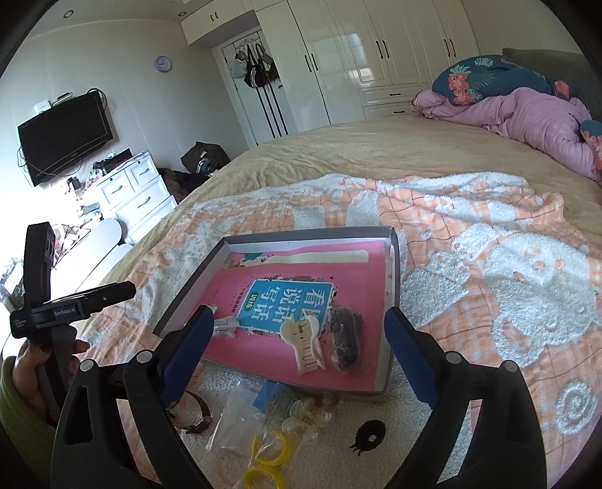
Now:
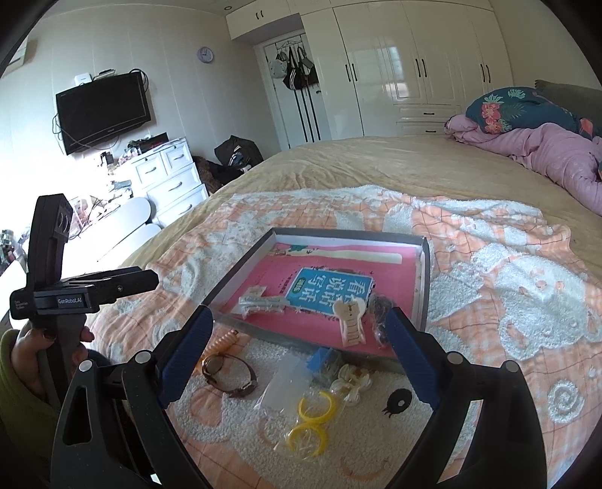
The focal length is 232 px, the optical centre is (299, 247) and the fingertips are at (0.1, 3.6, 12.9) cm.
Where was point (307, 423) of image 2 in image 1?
[262, 466]
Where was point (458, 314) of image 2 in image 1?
[440, 319]
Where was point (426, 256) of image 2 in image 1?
[395, 250]
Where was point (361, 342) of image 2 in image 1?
[320, 367]
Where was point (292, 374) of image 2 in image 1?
[242, 411]
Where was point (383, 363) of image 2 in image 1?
[345, 395]
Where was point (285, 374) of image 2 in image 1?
[235, 410]
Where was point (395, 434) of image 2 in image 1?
[366, 475]
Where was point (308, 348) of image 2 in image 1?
[259, 378]
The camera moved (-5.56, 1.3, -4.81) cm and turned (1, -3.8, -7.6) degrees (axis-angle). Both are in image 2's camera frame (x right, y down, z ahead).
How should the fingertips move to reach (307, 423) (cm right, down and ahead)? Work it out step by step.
Match in image 1: (262, 466)
Lens distortion: too large to triangulate
Depth: about 17.3 cm
Right of the camera: about 0.8 cm
Down from the camera: about 16.7 cm
Offset = (right, down, depth) - fingertips = (0.8, 16.7, 17.3) - (0.1, 3.6, 12.9) = (0.7, 13.1, 4.4) cm
Between the fingers? no
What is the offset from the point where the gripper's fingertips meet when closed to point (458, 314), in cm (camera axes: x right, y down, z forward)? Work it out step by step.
Match in image 1: (440, 319)
Lens distortion: noticeable, but triangulation still works here
Corrected for the turn = (440, 319) rotated by (-1, 3.8, 7.6) degrees = (451, 347)
Disparity in y = 347 - 314 = 33 px
Pixels from centre = 347 - 247 = 100 px
Depth = (focal length * move down - pixels from centre * move ahead) / disparity = (232 * 1.3 - 100 * (-4.81)) / 33 = (301.6 - (-481)) / 33 = 782.6 / 33 = 23.7 cm
Right of the camera: about 20.5 cm
Down from the camera: about 8.6 cm
Offset = (right, down, depth) - fingertips = (20.5, 8.6, 23.7) - (0.1, 3.6, 12.9) = (20.4, 5.0, 10.8) cm
Between the fingers? no
